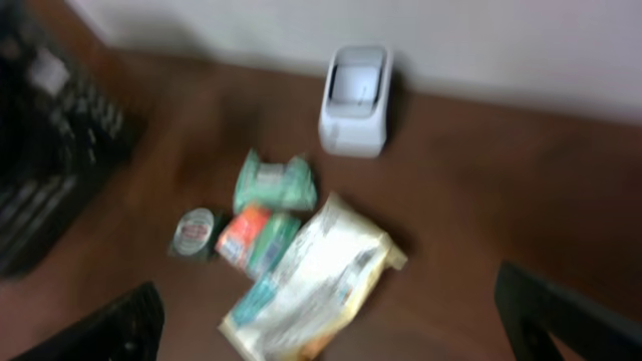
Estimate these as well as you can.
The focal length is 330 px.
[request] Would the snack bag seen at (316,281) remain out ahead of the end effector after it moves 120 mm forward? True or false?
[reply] True
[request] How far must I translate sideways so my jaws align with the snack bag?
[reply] 3 mm to the left
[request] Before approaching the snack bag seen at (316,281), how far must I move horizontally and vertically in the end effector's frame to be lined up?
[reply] 3 mm to the left, 183 mm down
